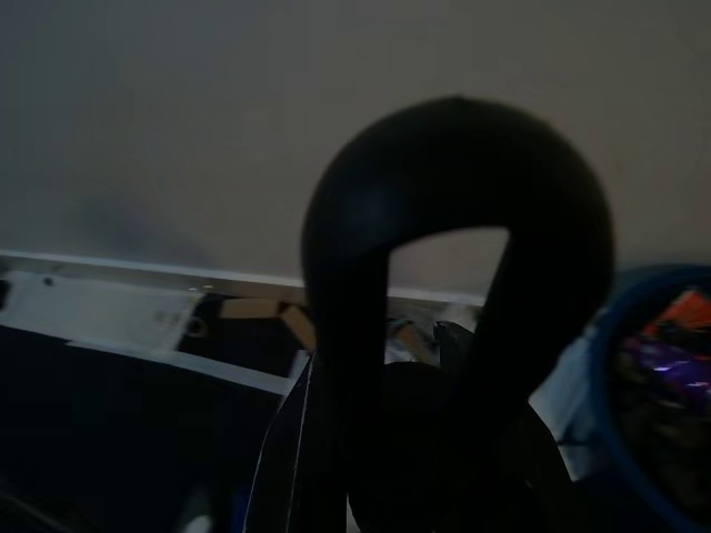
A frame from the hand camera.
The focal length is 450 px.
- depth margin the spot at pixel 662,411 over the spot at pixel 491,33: 8.8 centimeters.
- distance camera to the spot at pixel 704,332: 45.1 centimeters.
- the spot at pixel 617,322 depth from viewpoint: 43.2 centimeters.
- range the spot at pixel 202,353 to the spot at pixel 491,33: 68.5 centimeters.
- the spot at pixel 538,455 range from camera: 6.7 centimeters.
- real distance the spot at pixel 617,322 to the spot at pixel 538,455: 43.1 centimeters.
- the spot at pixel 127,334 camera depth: 87.1 centimeters.
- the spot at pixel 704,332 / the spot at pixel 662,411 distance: 10.0 centimeters.
